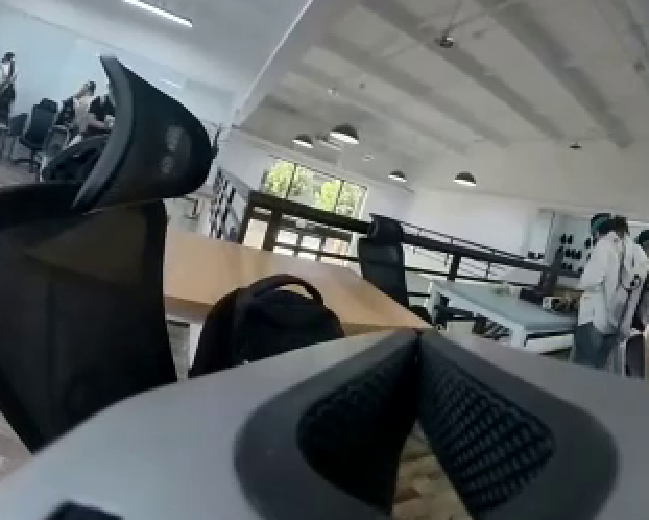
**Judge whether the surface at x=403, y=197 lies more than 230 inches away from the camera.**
yes

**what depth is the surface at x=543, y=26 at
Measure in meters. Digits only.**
2.301

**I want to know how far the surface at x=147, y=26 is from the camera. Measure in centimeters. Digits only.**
468.4

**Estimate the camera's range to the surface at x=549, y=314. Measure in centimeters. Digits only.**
173.8

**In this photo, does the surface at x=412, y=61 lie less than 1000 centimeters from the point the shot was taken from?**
yes

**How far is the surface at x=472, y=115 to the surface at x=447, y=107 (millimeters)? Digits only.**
685

